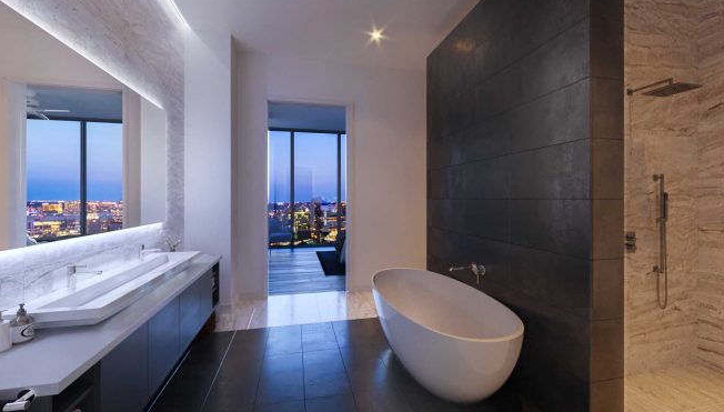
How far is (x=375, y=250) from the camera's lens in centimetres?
410

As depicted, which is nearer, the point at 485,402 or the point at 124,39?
the point at 485,402

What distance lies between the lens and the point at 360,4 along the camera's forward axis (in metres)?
2.81

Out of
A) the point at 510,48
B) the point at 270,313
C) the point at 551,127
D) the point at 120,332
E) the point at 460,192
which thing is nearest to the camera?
the point at 120,332

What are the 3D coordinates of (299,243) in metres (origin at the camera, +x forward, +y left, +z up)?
(7.26, 1.50, -0.91)

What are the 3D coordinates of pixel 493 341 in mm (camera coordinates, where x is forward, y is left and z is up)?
(1538, -683, -701)

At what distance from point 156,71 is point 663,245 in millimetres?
4299

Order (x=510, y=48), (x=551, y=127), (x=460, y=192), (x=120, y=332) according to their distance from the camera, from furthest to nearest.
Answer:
(x=460, y=192), (x=510, y=48), (x=551, y=127), (x=120, y=332)

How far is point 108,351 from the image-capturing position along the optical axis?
48.1 inches

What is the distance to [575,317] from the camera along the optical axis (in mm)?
1546

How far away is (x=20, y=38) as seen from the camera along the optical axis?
1455 millimetres

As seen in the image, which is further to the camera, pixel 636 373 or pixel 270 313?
pixel 270 313

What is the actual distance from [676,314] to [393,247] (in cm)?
275

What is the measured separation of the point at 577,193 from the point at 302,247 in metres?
6.40

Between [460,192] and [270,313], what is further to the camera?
[270,313]

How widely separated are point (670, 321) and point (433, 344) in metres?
1.94

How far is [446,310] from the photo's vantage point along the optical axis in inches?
101

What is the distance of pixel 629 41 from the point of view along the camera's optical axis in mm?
2053

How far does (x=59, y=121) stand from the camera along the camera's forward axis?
1693 mm

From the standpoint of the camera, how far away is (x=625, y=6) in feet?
6.79

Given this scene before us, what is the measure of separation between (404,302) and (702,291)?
2.27m

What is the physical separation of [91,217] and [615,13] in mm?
3244

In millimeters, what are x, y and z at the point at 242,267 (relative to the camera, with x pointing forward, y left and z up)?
(3743, 1467, -756)
